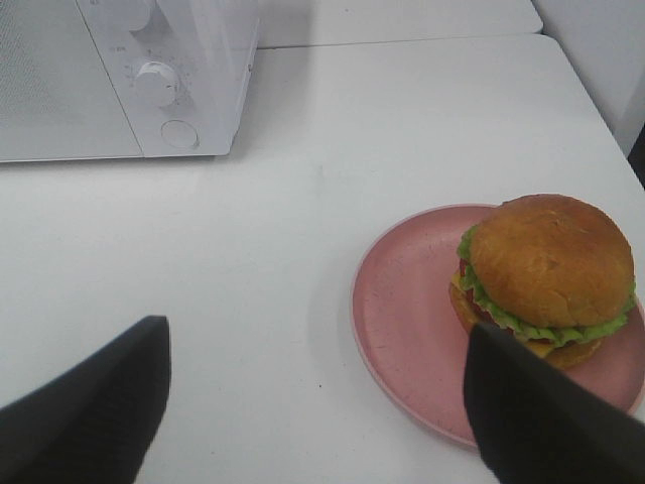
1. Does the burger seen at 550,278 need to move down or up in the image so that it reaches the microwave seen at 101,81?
Up
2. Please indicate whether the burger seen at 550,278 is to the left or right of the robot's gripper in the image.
Right
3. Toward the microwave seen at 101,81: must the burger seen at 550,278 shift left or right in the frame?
Left
